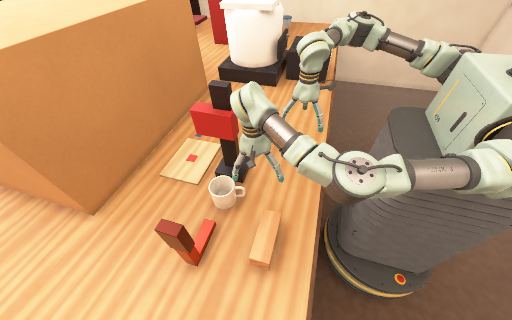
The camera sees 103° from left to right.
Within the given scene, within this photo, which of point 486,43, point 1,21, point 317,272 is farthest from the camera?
point 486,43

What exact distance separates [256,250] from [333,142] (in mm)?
1707

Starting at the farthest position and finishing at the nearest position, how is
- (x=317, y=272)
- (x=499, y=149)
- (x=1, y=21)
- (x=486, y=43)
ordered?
(x=486, y=43) > (x=317, y=272) > (x=1, y=21) > (x=499, y=149)

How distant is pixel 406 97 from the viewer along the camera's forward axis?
8.396 ft

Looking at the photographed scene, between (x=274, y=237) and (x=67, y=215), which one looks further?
(x=67, y=215)

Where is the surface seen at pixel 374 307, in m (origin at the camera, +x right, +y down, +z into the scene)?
(0.656, 0.817, 1.142)

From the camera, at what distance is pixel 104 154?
74.2cm

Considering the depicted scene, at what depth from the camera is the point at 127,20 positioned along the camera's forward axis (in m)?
0.726

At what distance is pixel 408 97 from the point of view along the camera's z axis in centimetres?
255.8

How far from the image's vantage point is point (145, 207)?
2.518 ft

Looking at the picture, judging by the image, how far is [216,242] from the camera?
672mm

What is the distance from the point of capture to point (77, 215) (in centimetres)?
75.3

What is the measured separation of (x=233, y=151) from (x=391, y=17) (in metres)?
2.651

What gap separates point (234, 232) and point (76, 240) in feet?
1.735

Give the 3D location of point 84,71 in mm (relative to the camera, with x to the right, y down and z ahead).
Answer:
(-521, -269, 626)

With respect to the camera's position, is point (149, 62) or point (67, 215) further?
point (149, 62)

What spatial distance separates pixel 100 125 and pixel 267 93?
896mm

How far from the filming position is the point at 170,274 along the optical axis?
611 mm

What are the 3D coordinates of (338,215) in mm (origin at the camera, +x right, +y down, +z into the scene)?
(490, 330, 1225)

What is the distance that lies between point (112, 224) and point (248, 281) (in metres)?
0.516

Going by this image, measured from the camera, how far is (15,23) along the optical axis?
1.970ft

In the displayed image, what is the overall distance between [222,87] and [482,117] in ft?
2.101

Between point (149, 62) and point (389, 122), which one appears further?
point (149, 62)
